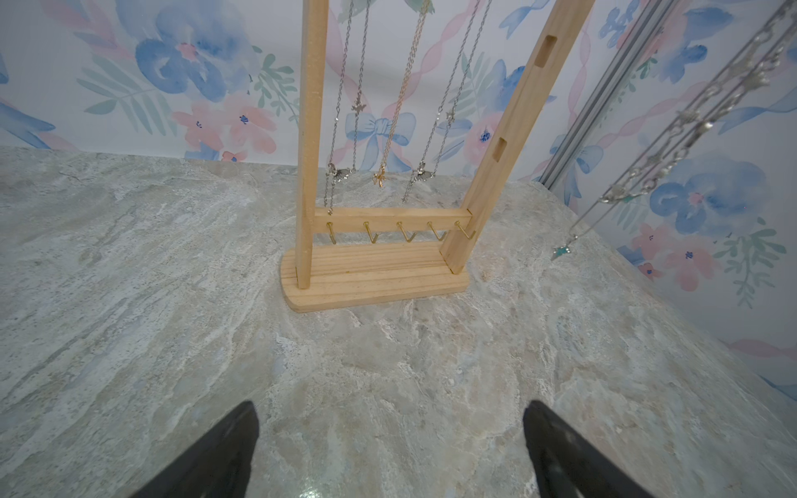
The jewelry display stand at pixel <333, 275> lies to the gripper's left.
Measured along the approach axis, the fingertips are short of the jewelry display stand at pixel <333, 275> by 8.9 inches.
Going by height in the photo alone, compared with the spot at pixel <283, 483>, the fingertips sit higher.
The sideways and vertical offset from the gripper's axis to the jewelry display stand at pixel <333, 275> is 2.8 inches left and 3.4 inches down.
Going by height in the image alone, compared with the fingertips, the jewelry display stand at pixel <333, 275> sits higher.
